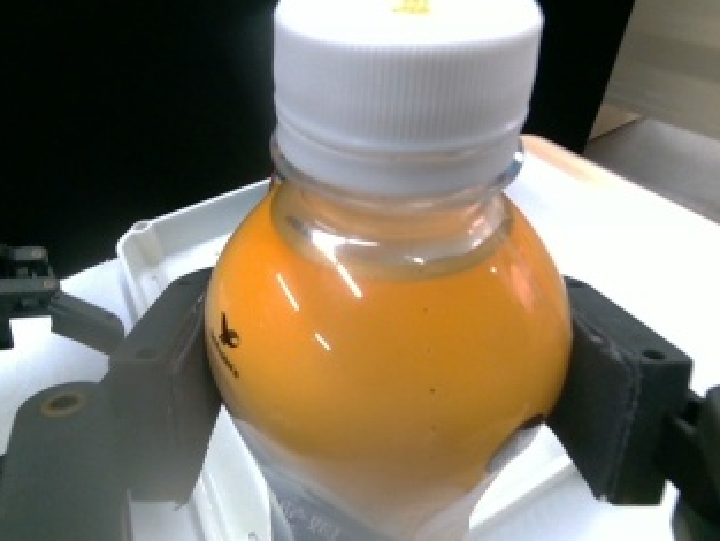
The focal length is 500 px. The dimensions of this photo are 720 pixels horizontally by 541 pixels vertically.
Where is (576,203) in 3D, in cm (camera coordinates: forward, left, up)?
(44.2, -18.5, 5.7)

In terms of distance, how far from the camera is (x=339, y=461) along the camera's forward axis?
0.230 ft

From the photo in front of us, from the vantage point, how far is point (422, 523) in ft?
0.282

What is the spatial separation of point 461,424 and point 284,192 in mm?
41

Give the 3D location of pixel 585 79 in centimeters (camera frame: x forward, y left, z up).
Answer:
(115.6, -50.6, 43.1)

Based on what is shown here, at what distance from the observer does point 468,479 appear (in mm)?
76

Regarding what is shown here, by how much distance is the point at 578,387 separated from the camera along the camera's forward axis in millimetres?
86

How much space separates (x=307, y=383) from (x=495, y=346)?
26 mm

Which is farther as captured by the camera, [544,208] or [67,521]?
[544,208]

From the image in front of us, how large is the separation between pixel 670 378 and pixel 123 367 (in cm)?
7.9

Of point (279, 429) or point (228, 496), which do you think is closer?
point (279, 429)

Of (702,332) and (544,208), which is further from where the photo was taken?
(544,208)

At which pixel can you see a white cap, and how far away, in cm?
[406,65], 5.2 cm

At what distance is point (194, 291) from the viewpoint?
0.093 m

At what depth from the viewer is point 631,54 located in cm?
142.7

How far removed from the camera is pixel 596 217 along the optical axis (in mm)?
425

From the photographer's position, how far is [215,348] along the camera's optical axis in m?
0.077

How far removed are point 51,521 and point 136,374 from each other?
2.5cm
